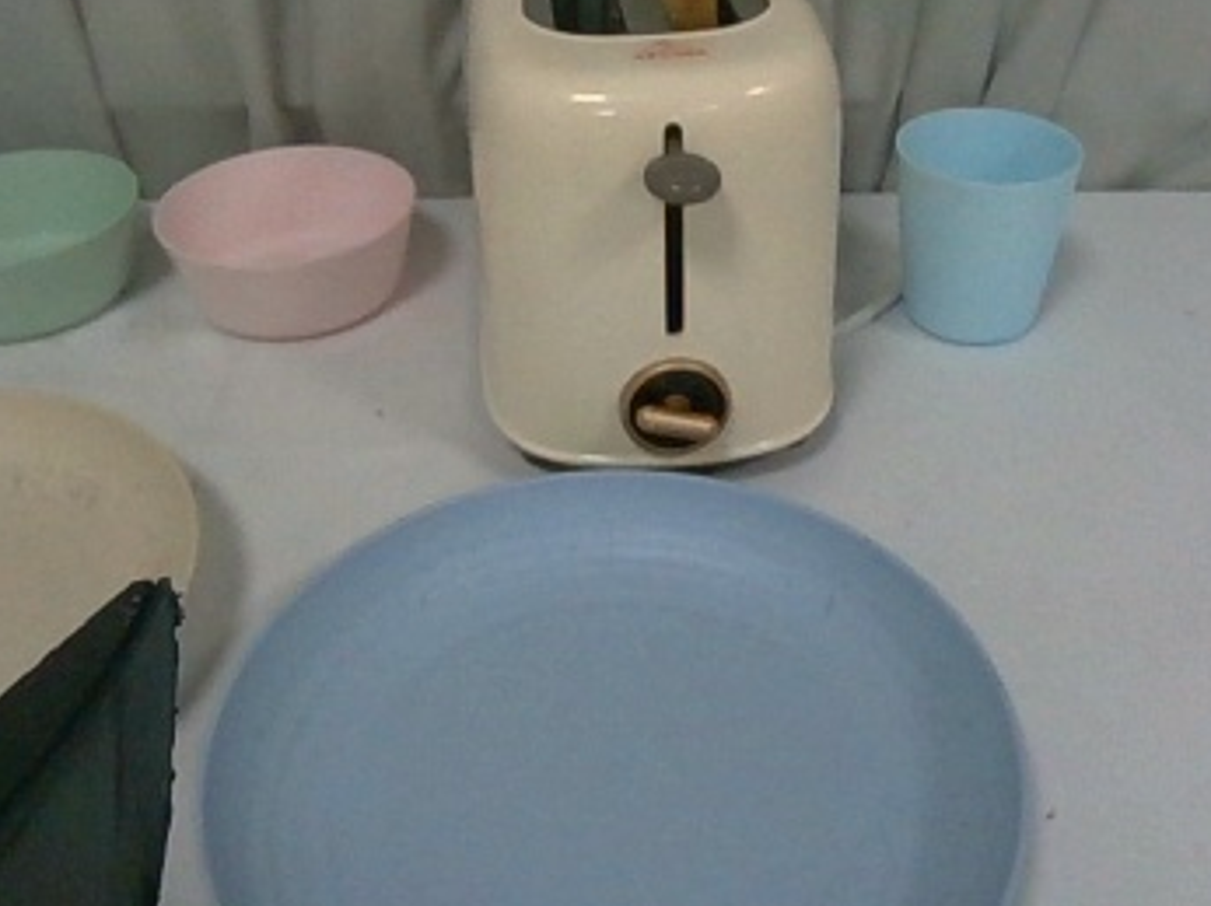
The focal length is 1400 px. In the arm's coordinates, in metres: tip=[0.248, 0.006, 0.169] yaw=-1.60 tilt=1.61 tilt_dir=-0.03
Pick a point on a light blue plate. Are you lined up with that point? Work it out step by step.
Light blue plate: at (614, 781)
Going straight down, the gripper lands: below the picture
Offset right in the picture ≈ -0.005 m
Offset up in the picture ≈ 0.208 m
Picture right, in the arm's axes = (cos(yaw), sin(yaw)) = (cos(-1.60), sin(-1.60)) = (-0.029, -1.000)
Picture up, in the arm's axes = (-sin(yaw), cos(yaw)) = (1.000, -0.029)
Move = offset right · picture right + offset up · picture up = -0.005 · (-0.029, -1.000) + 0.208 · (1.000, -0.029) = (0.208, -0.001) m
New position = tip + move = (0.248, 0.006) + (0.208, -0.001) = (0.456, 0.005) m
Distance to move = √(0.208² + (-0.001)²) = 0.208 m
Lined up (within 0.02 m)? 0.208 ≥ 0.02, so no
